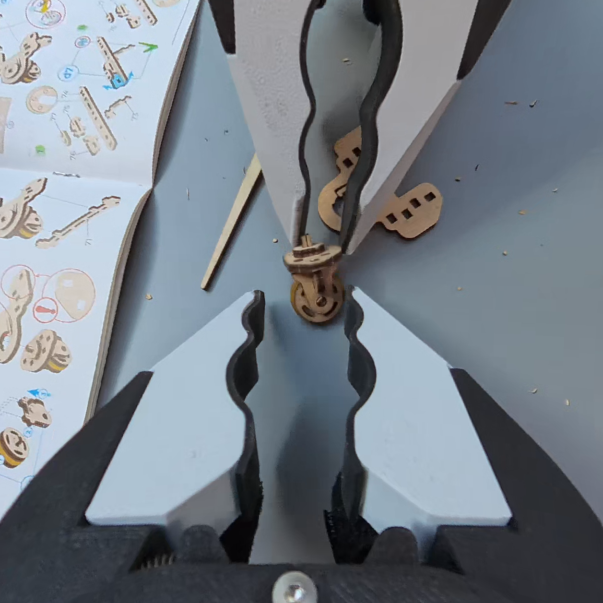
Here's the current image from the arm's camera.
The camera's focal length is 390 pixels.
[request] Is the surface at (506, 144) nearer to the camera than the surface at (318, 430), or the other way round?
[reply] surface at (318, 430)
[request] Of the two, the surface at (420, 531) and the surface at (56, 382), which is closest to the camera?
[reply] surface at (420, 531)
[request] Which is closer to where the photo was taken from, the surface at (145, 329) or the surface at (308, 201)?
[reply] surface at (308, 201)
